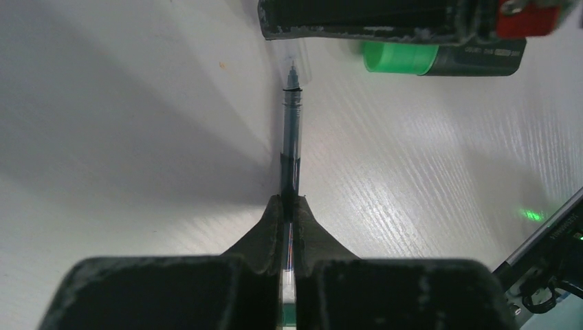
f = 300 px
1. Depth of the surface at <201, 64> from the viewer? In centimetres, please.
about 11.8 centimetres
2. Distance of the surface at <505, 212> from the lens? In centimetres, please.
about 24.3 centimetres
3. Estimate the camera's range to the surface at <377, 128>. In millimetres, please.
about 162 millimetres
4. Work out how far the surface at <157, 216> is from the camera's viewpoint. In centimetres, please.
about 13.3 centimetres
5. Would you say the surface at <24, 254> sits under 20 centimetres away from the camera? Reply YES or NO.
YES
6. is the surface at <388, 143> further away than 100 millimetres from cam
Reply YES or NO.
YES
